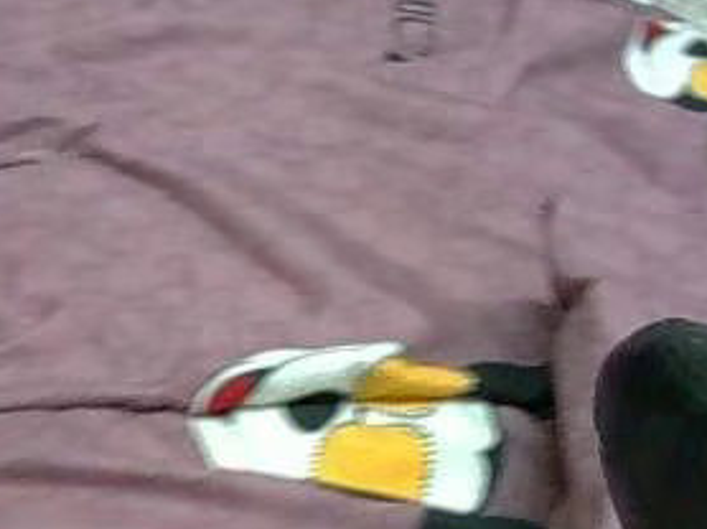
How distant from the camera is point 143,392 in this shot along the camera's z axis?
33.2 centimetres

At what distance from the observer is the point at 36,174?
412 millimetres

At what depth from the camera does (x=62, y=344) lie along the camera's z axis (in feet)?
1.126

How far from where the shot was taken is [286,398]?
1.117 feet

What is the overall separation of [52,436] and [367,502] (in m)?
0.099

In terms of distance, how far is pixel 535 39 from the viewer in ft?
1.857

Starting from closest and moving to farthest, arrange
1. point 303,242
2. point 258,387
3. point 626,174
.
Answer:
point 258,387
point 303,242
point 626,174

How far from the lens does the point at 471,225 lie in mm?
440

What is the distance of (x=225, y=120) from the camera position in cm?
46.1

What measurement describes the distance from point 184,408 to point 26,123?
0.553 feet

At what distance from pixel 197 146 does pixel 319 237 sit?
0.238 ft

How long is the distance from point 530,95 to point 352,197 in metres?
0.133

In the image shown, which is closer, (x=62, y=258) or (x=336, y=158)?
(x=62, y=258)

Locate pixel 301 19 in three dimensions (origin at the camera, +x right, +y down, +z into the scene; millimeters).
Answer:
(-29, -127, 552)

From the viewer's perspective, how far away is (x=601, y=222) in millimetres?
373

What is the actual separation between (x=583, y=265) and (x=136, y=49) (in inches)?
9.84

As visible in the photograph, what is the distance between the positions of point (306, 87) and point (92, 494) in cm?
25.5

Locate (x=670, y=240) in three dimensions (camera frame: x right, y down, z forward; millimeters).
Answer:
(106, -7, 371)

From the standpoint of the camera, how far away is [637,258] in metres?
0.363

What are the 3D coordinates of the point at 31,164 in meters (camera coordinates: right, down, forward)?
(-0.132, -0.041, 0.416)

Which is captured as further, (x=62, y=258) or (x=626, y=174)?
(x=626, y=174)

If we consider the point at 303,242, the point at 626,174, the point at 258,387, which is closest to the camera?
the point at 258,387

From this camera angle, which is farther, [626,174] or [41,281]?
[626,174]
